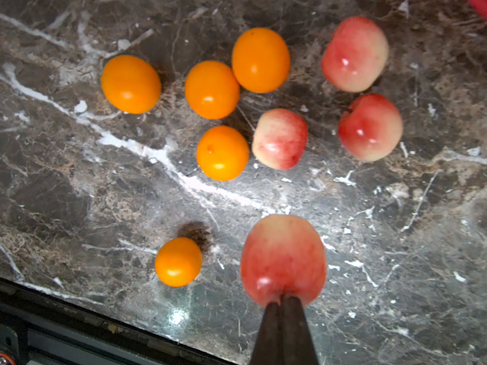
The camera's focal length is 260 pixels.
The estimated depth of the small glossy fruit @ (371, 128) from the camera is 14 centimetres.
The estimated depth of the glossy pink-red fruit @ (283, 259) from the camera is 9 centimetres.
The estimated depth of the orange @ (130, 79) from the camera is 16 centimetres.
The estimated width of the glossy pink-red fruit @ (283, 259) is 3 centimetres.
